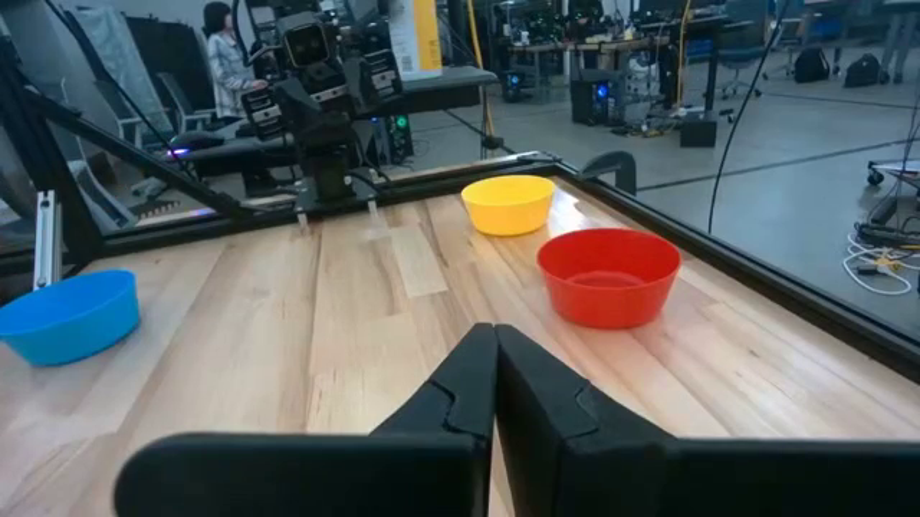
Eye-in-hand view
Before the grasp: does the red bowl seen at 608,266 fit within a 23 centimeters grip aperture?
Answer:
Yep.
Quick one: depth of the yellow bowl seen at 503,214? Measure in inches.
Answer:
22.2 inches.
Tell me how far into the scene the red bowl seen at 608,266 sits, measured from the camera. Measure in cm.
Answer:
44.8 centimeters.
